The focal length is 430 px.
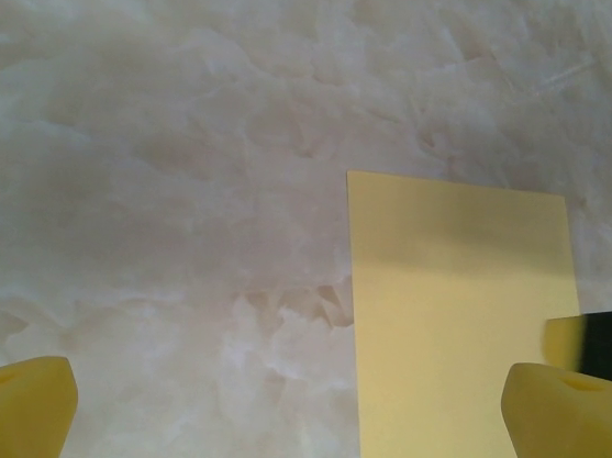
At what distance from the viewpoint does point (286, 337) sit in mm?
199

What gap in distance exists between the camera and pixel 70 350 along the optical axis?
0.156 metres

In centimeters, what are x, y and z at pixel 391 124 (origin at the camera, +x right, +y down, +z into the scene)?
(4.9, -6.0, 25.0)

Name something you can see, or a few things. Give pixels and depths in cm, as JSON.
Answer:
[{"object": "sheet", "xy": [453, 332], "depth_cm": 24.9}]

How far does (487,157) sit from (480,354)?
0.124 metres

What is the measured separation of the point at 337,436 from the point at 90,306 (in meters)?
0.126

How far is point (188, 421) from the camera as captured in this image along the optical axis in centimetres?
17.3

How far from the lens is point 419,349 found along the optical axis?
235mm

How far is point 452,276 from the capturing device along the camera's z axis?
0.255 m

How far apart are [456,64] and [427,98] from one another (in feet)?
0.134

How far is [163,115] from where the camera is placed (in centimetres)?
18.6

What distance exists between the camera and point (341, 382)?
0.686 ft

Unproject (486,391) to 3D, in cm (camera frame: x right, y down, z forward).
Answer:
(10.4, 9.4, 25.4)

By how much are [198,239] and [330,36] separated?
13.7 cm

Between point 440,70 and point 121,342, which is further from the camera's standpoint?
point 440,70

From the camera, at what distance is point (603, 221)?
34.2cm

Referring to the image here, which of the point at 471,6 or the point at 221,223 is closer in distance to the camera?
the point at 221,223

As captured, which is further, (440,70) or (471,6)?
(471,6)
